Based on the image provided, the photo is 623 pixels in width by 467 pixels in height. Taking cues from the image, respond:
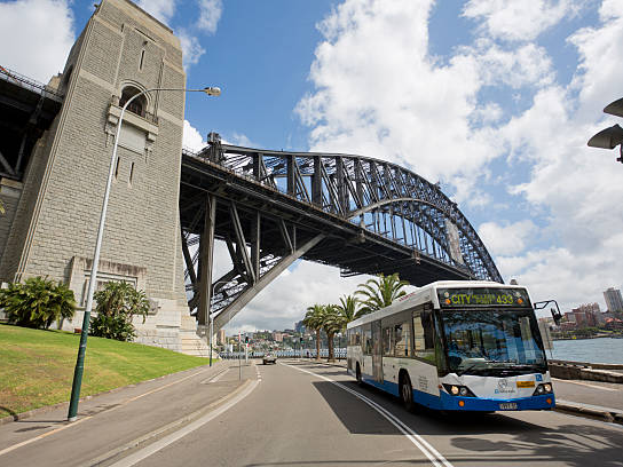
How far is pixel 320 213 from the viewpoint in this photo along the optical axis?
1939 inches

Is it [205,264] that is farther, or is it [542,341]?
[205,264]

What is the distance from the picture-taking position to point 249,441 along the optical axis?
21.6ft

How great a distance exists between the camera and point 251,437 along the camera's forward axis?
6.84 meters

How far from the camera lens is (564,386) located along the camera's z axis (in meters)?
13.4

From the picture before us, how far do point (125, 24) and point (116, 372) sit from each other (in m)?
32.5

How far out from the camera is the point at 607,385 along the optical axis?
13.1 meters

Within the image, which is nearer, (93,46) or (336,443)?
(336,443)

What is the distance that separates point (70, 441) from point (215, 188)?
34420 millimetres

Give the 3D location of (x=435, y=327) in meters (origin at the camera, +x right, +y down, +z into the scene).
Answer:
(2.79, 2.12, 8.23)

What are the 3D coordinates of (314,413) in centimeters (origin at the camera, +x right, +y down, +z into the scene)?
(8, 460, 936)

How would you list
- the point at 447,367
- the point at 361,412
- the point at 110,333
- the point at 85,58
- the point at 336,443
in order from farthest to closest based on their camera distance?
the point at 85,58
the point at 110,333
the point at 361,412
the point at 447,367
the point at 336,443

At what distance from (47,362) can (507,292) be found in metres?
15.3

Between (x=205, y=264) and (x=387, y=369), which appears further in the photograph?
(x=205, y=264)

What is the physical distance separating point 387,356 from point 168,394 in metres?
7.52

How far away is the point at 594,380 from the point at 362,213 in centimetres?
4823

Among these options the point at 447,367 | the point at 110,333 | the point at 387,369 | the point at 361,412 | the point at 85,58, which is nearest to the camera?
the point at 447,367

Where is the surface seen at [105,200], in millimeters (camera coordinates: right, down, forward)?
(-5550, -879, 9951)

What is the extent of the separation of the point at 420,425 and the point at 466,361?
5.67ft

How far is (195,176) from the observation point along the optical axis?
39455mm

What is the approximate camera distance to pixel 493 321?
8180 millimetres

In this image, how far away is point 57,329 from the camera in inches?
931

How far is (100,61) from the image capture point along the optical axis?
102 ft
